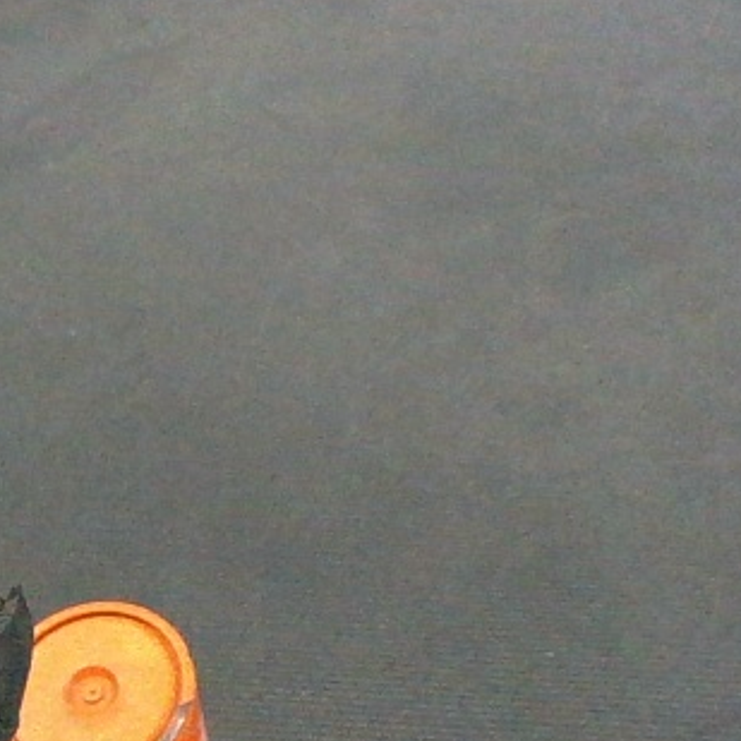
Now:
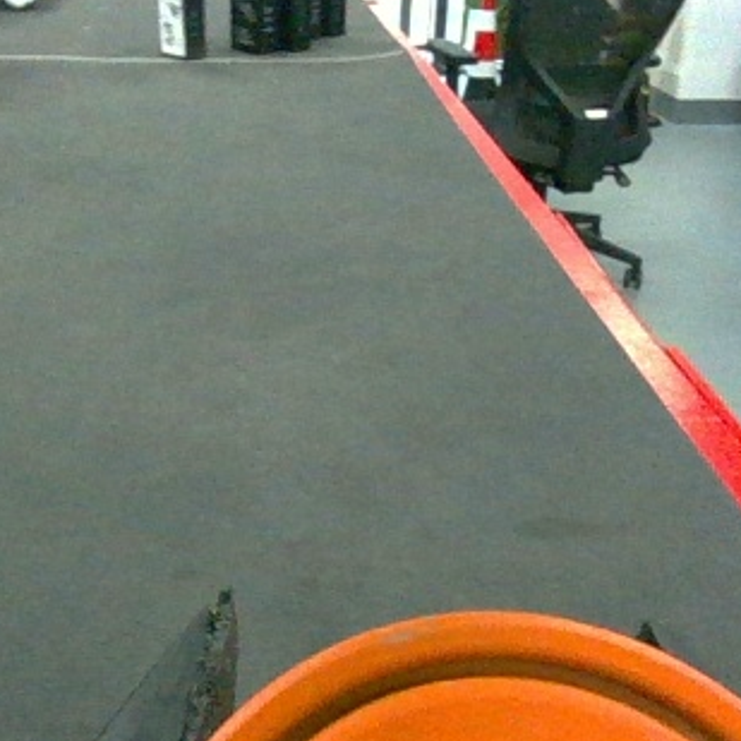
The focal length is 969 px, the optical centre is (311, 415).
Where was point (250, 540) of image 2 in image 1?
[639, 717]
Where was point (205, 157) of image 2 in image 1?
out of view
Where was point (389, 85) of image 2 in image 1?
out of view
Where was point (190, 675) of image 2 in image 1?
on the gripper
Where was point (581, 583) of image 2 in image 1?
out of view
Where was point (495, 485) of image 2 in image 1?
out of view
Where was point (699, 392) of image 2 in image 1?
out of view
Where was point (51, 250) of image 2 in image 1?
[259, 110]
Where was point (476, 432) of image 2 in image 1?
out of view
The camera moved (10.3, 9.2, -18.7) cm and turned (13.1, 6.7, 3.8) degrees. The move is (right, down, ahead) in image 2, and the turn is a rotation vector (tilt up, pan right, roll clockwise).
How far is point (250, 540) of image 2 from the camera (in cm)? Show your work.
Same point in image 1: (639, 717)
Lens distortion: small
Without the rotation = (639, 717) rotated by (-13.1, -6.7, -3.8) degrees = (571, 946)
Parallax in y = 946 - 540 = 406 px
Pixels from centre = 946 - 415 = 531 px
Depth = (focal length × move down - pixels from centre × move ahead) / parallax = (969 × 9.2 - 531 × (-18.7)) / 406 = (8914.8 - (-9929.7)) / 406 = 18844.5 / 406 = 46.4 cm
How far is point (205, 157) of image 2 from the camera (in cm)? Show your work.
Same point in image 1: out of view, so can't triangulate
Estimated depth ≈ 102.1 cm
